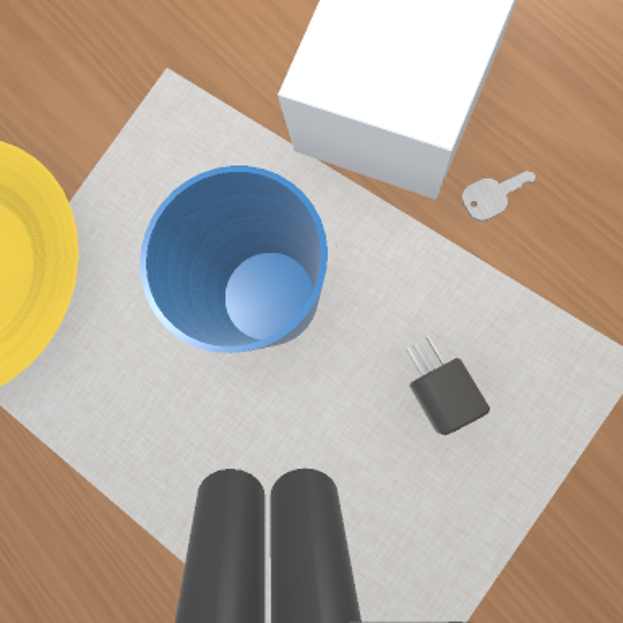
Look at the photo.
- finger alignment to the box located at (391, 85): Right: 6cm and up: 8cm
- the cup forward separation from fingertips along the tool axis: 26cm
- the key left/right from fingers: Right: 14cm
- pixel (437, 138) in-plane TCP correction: Right: 9cm and up: 5cm
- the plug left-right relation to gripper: Right
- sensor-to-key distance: 35cm
